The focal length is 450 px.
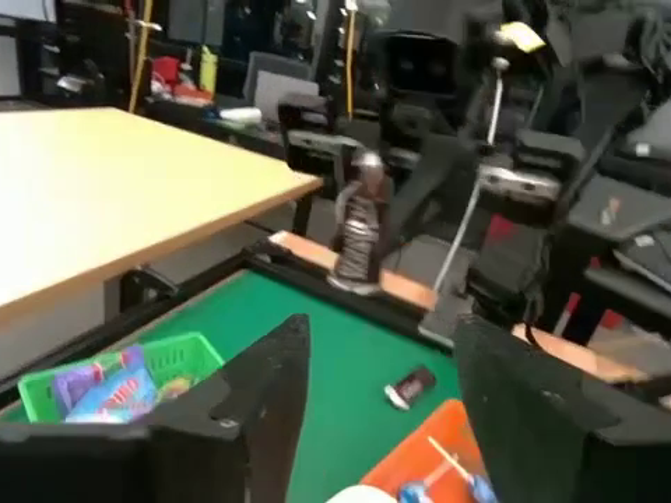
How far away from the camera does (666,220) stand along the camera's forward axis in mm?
1026

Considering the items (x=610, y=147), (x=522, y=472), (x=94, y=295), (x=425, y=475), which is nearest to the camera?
(x=522, y=472)

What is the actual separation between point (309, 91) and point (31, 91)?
253.9 centimetres

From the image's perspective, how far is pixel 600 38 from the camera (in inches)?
16.44

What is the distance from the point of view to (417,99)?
27.6 centimetres

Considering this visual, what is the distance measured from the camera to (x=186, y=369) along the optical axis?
1.418 ft

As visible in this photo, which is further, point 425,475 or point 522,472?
point 425,475

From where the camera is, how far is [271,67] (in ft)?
7.593

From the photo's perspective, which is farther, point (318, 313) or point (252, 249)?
point (252, 249)

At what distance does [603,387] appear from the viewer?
68 mm

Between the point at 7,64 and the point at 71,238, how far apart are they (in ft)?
12.201

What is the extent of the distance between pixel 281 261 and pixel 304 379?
629 mm

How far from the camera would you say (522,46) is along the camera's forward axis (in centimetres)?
31.3

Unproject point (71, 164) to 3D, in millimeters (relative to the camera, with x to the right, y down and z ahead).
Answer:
(-515, -171, 870)

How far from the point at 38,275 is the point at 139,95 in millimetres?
1774

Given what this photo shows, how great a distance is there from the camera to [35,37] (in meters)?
3.274

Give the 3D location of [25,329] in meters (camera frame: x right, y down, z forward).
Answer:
(-0.356, 0.089, 0.508)

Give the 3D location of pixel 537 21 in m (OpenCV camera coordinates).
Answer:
(0.142, -0.162, 0.320)

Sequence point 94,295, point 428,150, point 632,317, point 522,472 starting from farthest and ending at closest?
point 632,317 > point 94,295 > point 428,150 > point 522,472

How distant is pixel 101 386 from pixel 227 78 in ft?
11.203

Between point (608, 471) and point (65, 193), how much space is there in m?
0.850

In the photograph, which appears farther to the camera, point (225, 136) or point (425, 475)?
point (225, 136)

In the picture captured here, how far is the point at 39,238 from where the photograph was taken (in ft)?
1.966
